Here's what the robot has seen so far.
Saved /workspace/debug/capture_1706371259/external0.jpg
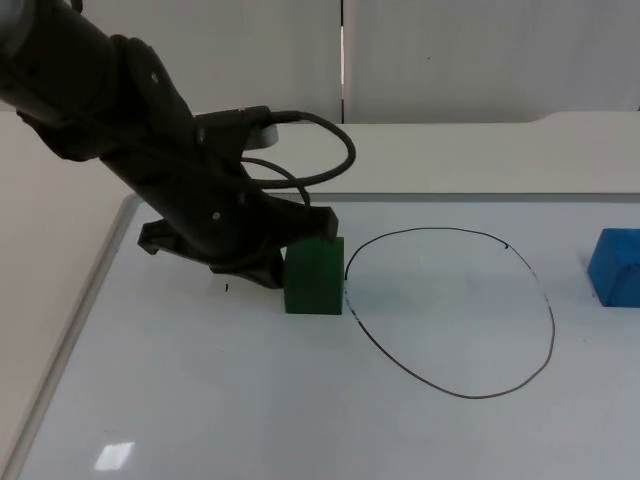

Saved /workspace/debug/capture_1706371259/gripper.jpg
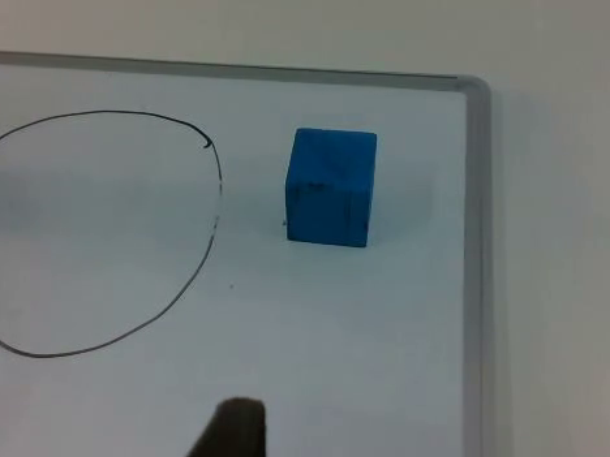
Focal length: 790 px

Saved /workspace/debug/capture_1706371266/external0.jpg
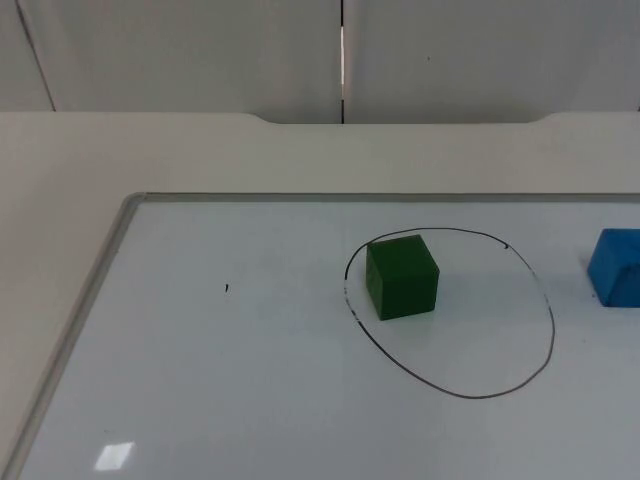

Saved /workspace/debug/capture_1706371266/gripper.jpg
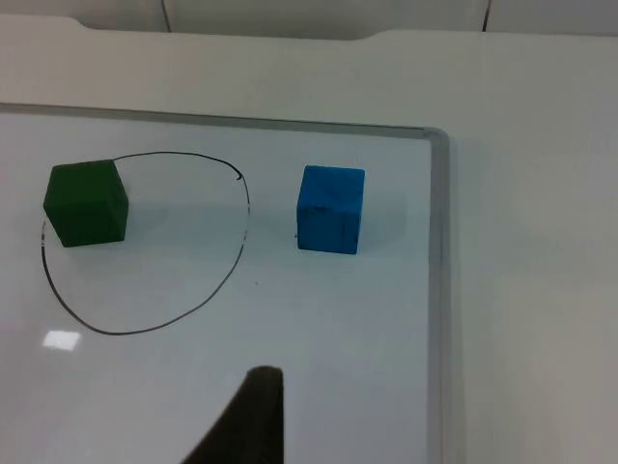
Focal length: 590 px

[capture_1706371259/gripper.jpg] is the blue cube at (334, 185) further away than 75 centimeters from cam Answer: no
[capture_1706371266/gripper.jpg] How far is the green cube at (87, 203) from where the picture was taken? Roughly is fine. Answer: That's 46 centimeters.
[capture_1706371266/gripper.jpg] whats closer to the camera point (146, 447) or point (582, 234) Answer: Point (146, 447), it seems.
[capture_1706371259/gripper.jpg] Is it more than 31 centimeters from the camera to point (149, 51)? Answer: yes
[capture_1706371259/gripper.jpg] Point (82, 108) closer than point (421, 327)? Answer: no
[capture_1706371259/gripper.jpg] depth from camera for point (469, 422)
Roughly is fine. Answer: 40 centimeters from the camera.
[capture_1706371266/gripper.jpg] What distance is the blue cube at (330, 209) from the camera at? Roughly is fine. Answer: The blue cube at (330, 209) sits about 44 centimeters away.
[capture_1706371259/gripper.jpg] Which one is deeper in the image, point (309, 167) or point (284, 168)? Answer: I think point (284, 168).
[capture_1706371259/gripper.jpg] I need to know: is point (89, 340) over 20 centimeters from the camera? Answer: yes
